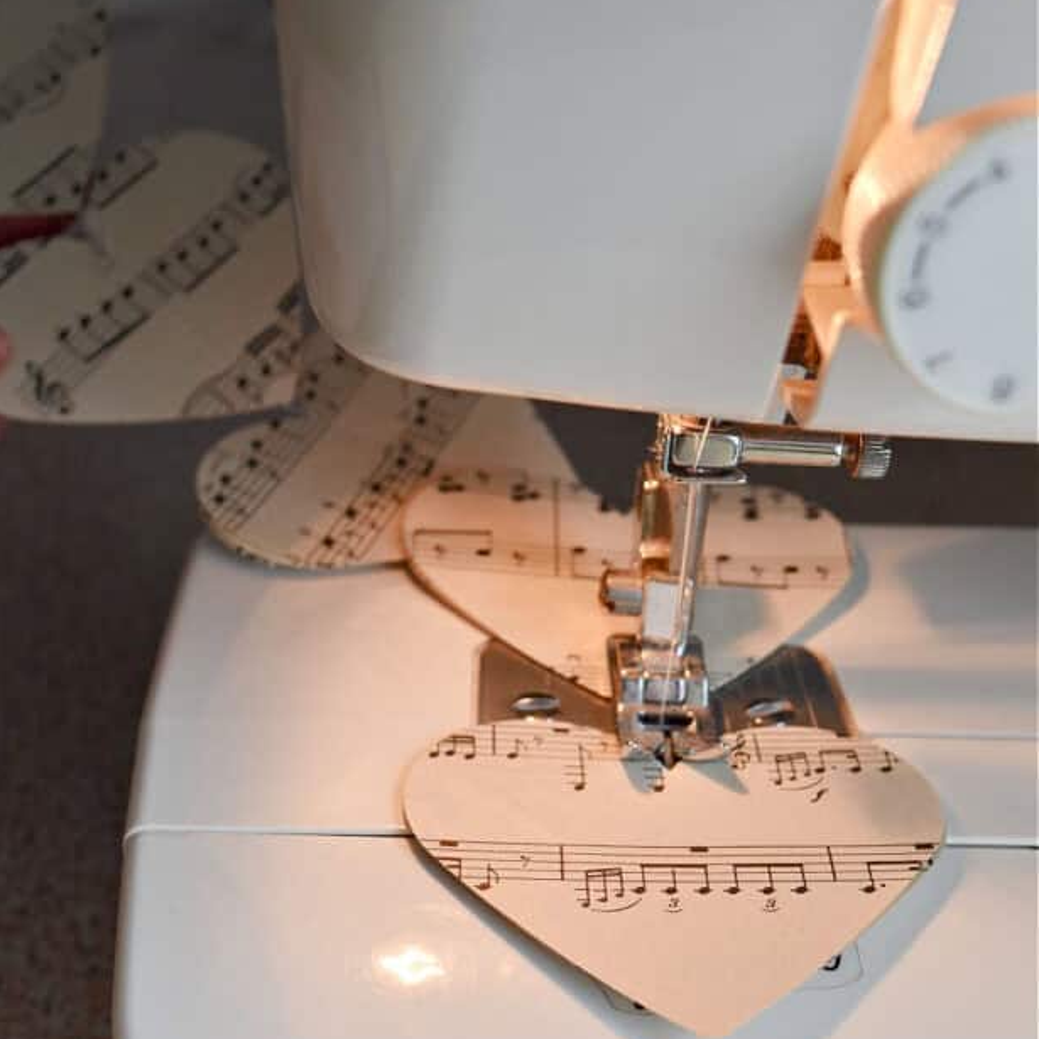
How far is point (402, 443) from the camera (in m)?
0.318
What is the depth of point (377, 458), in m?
0.318
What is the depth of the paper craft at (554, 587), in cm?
29.4
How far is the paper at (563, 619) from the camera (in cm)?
29.4
